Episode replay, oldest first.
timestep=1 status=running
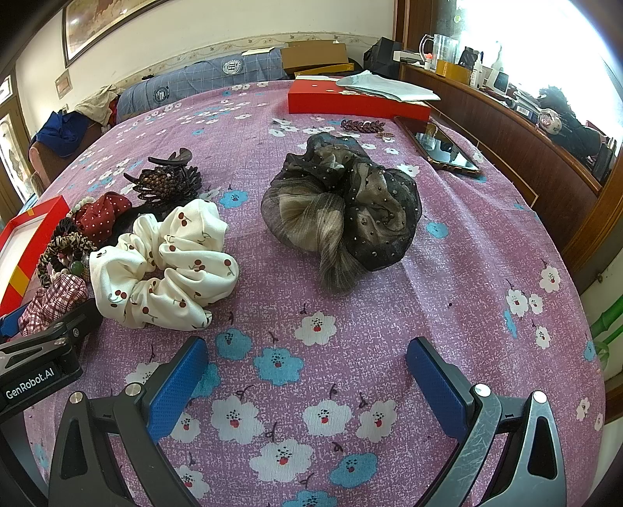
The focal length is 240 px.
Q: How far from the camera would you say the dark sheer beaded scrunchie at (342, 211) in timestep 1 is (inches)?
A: Along the camera's viewing axis, the dark sheer beaded scrunchie at (342, 211) in timestep 1 is 4.8 inches out.
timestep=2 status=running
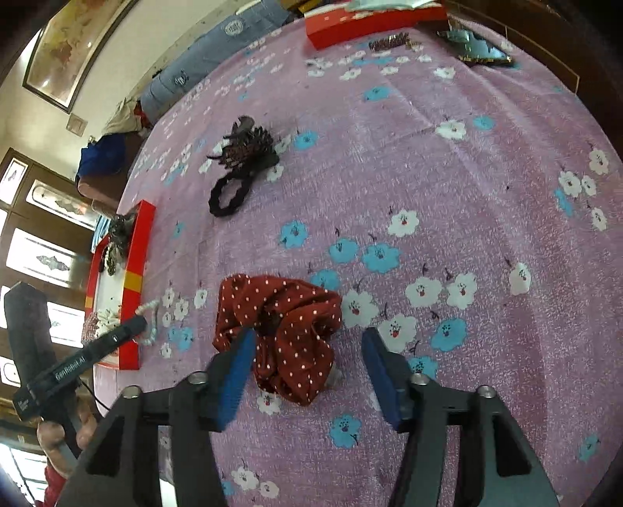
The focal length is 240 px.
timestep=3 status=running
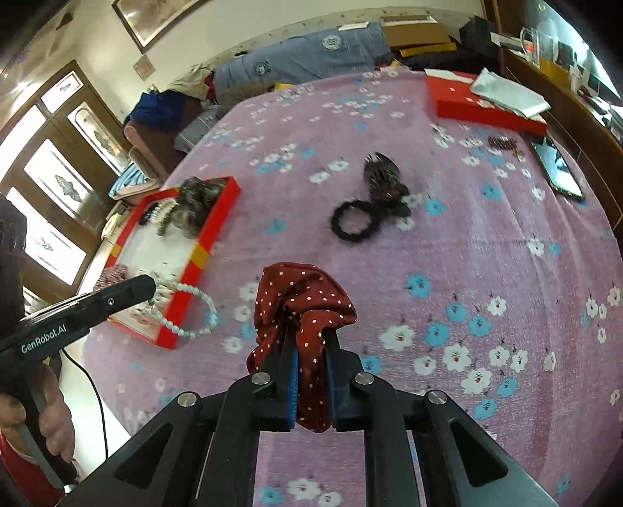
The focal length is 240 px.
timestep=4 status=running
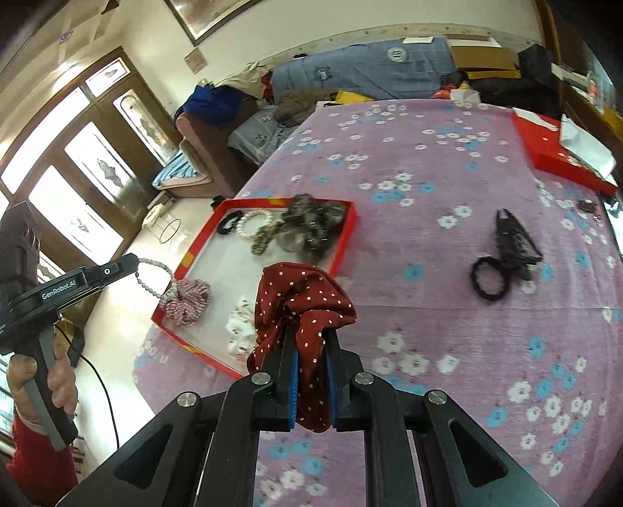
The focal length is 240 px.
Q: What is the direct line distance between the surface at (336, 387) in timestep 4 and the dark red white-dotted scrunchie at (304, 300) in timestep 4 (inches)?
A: The dark red white-dotted scrunchie at (304, 300) in timestep 4 lies at a distance from the surface at (336, 387) in timestep 4 of about 2.1 inches.
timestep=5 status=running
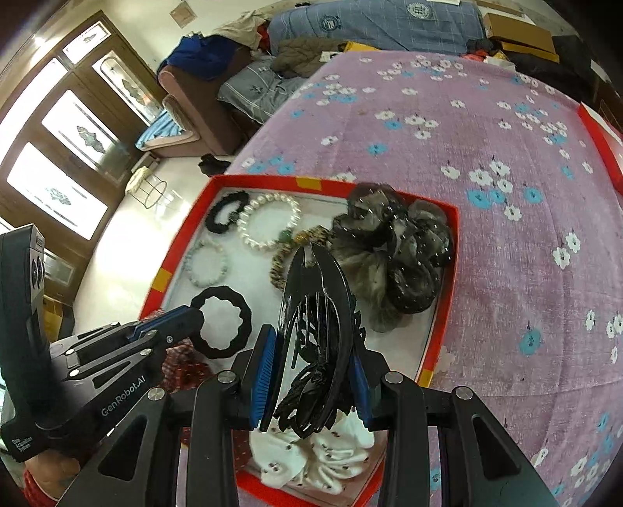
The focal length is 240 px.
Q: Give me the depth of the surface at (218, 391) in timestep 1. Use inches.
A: The z-distance from the camera to the surface at (218, 391) in timestep 1 is 3.9 inches.
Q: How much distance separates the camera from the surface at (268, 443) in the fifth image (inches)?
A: The distance between the lens and the surface at (268, 443) in the fifth image is 4.7 inches.
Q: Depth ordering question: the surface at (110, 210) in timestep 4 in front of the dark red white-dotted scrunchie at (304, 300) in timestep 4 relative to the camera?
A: no
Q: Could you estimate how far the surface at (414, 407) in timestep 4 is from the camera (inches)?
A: Along the camera's viewing axis, the surface at (414, 407) in timestep 4 is 2.5 inches out.
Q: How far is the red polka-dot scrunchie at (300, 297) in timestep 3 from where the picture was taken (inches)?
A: The estimated depth of the red polka-dot scrunchie at (300, 297) in timestep 3 from the camera is 4.6 inches.
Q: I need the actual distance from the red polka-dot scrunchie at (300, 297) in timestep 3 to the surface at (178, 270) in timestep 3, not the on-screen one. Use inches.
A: Measured point to point, the red polka-dot scrunchie at (300, 297) in timestep 3 and the surface at (178, 270) in timestep 3 are 10.0 inches apart.
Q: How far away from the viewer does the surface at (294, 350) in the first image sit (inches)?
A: The depth of the surface at (294, 350) in the first image is 4.4 inches.
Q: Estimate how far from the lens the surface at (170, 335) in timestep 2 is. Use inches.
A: Judging by eye, the surface at (170, 335) in timestep 2 is 8.7 inches from the camera.
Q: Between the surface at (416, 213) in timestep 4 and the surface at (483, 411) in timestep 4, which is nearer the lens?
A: Between the surface at (483, 411) in timestep 4 and the surface at (416, 213) in timestep 4, the one that comes first in depth is the surface at (483, 411) in timestep 4.
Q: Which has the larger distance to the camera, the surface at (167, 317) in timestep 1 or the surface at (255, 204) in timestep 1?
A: Comparing the surface at (167, 317) in timestep 1 with the surface at (255, 204) in timestep 1, the object at greater depth is the surface at (255, 204) in timestep 1.
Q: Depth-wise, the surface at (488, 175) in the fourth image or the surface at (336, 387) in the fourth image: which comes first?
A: Between the surface at (336, 387) in the fourth image and the surface at (488, 175) in the fourth image, the nearer to the camera turns out to be the surface at (336, 387) in the fourth image.
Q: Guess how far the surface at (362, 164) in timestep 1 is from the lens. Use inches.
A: The picture puts the surface at (362, 164) in timestep 1 at a depth of 4.7 inches.
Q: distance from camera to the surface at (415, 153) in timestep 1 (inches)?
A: The depth of the surface at (415, 153) in timestep 1 is 9.5 inches.
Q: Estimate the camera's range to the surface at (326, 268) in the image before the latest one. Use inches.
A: In camera coordinates, the surface at (326, 268) in the image before the latest one has a depth of 11.8 inches.
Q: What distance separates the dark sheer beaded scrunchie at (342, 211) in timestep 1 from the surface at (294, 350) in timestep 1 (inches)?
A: The 3D distance between the dark sheer beaded scrunchie at (342, 211) in timestep 1 and the surface at (294, 350) in timestep 1 comes to 2.9 inches.
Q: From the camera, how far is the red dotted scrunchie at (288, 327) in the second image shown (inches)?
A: The red dotted scrunchie at (288, 327) in the second image shown appears at a camera distance of 5.2 inches.
